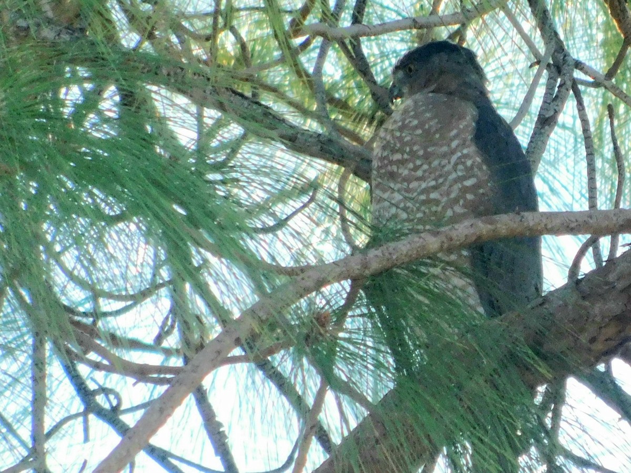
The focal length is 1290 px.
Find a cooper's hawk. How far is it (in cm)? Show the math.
Pixel: (455, 172)
Opposite edges: (413, 51), (506, 311)
Apparent size = sqrt((506 - 413)**2 + (311 - 51)**2) = 276 px
True size ~ 28.0 cm
Depth = focal length * true size / apparent size = 1290 * 28.0 / 276 = 130.9 cm
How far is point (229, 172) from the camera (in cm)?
94.4
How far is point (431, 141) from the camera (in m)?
1.329
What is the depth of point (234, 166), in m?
0.947
